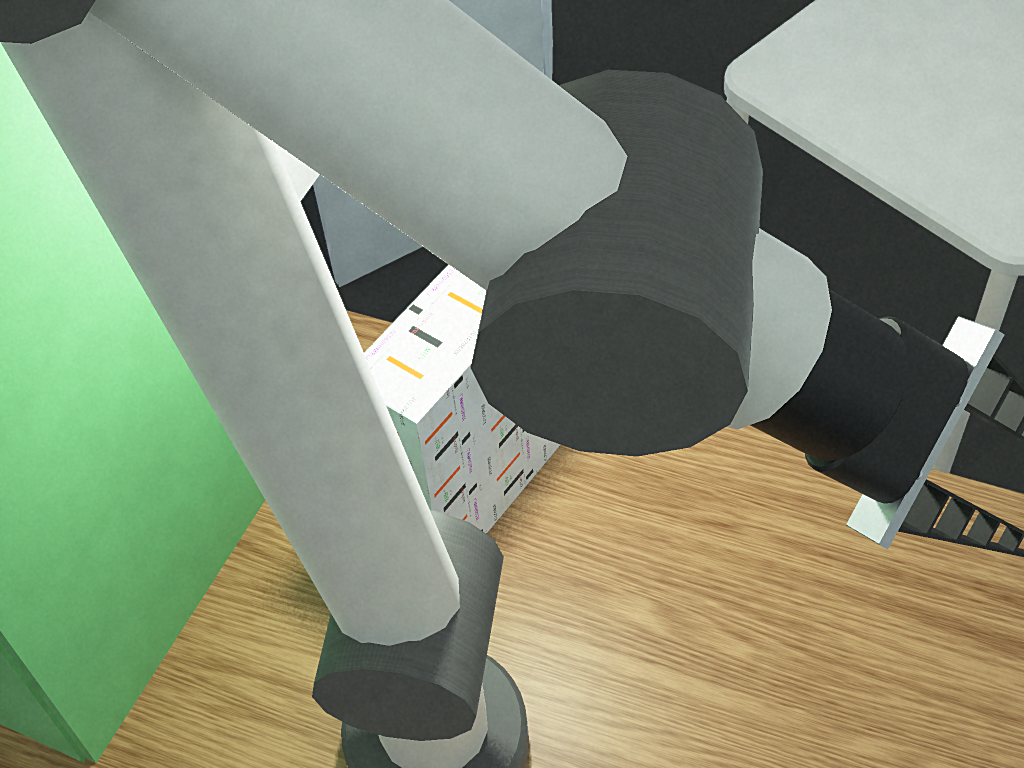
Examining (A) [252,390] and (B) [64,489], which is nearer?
(A) [252,390]

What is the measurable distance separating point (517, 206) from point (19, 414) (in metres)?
0.425

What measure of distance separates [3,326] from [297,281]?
24.5 centimetres

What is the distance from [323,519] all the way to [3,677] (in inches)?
13.29

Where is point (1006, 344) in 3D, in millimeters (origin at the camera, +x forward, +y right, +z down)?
(2060, 687, -55)

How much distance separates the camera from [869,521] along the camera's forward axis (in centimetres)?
61.9

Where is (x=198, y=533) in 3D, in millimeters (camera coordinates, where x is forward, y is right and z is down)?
(1049, -222, 106)

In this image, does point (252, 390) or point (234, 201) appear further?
point (252, 390)

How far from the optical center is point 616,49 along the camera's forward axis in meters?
2.455

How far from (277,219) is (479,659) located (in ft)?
1.160

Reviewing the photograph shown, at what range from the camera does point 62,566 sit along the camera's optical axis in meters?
0.895

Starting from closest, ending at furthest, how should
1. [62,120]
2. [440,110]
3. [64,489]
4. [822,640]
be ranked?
[440,110] → [62,120] → [64,489] → [822,640]

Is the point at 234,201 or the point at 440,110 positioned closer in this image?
the point at 440,110

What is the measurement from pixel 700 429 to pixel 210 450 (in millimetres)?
574

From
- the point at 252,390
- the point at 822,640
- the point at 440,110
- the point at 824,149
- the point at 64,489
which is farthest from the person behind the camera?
the point at 824,149

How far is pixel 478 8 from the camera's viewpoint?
76.31 inches

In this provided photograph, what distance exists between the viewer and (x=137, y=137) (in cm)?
51.1

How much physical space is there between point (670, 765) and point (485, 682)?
13.6 cm

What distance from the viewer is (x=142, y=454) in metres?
0.941

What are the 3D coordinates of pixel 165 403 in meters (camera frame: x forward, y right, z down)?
(0.947, -0.221, 0.012)

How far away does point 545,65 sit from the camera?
2.107 metres

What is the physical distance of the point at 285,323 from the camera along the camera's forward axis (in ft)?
1.980

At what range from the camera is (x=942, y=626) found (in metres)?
1.045
